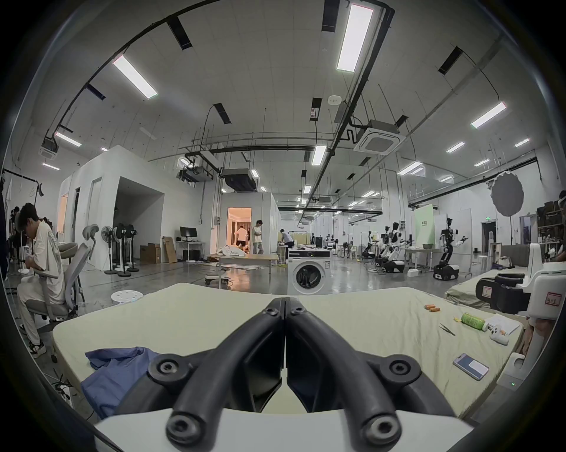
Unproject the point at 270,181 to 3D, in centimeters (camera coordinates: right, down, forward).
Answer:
(-74.1, -248.9, 905.8)

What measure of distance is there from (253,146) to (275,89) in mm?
1988

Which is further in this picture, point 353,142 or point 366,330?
point 353,142

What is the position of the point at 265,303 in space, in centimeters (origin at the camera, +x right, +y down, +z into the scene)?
(-11.6, 49.5, 99.6)

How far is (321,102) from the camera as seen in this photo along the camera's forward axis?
4365 millimetres

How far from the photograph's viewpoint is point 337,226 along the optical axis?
8.288 metres

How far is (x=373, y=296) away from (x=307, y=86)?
536.7 cm

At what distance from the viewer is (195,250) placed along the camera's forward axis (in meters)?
5.745

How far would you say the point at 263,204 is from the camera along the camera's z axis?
7.371m

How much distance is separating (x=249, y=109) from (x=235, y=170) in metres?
2.348

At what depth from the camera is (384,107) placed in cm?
393.9

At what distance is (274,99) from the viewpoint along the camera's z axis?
4.361 m

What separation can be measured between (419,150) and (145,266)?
11.826 meters

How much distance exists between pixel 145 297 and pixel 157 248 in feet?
15.851

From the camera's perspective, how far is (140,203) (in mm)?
4623

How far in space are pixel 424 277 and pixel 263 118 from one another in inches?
285.67

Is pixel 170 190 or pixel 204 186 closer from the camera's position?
pixel 170 190

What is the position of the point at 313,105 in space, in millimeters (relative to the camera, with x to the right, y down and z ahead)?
(989, -4027, 4575)

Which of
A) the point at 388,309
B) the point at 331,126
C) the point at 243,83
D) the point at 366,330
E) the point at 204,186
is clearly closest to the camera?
the point at 366,330

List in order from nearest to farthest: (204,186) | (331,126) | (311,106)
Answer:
(311,106)
(331,126)
(204,186)

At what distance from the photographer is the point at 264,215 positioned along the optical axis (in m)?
7.312

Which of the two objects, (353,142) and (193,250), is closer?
(353,142)

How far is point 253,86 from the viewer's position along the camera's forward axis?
3.758 metres
